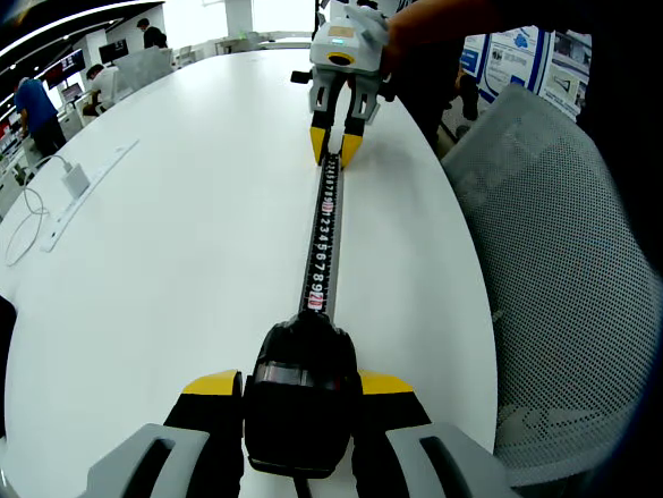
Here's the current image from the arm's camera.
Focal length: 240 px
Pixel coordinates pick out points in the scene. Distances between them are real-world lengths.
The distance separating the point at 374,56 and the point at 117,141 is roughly 574 mm.
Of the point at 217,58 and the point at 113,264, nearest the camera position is the point at 113,264.
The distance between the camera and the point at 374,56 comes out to 181 mm.
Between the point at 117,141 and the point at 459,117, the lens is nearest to the point at 117,141.
